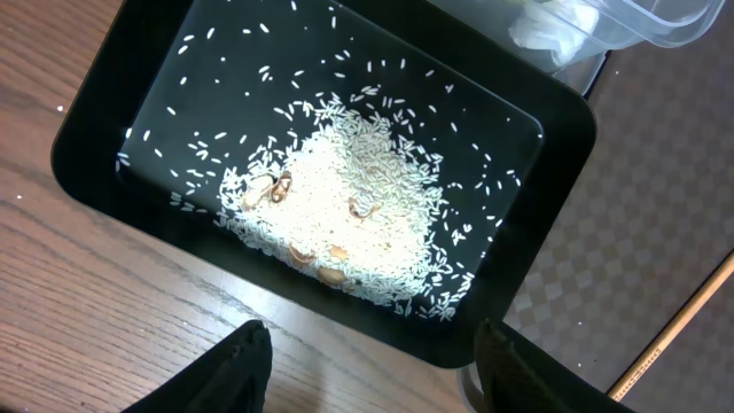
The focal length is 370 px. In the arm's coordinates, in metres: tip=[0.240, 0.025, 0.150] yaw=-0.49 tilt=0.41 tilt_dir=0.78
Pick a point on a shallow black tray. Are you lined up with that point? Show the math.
Shallow black tray: at (112, 93)
Spot straight below the gripper: (339, 243)
Offset right in the picture ≈ -0.131 m
Offset up in the picture ≈ 0.090 m
Picture right, in the arm's axes = (cos(yaw), sin(yaw)) = (cos(-0.49), sin(-0.49)) = (0.882, -0.471)
Picture up, in the arm's axes = (-sin(yaw), cos(yaw)) = (0.471, 0.882)
Move = offset right × picture right + offset up × picture up = -0.131 × (0.882, -0.471) + 0.090 × (0.471, 0.882) = (-0.073, 0.141) m
Target = tip + move = (0.240, 0.025) + (-0.073, 0.141) = (0.167, 0.166) m
Distance to move = √((-0.073)² + 0.141²) = 0.159 m
Lined up (within 0.02 m)? 0.159 ≥ 0.02, so no
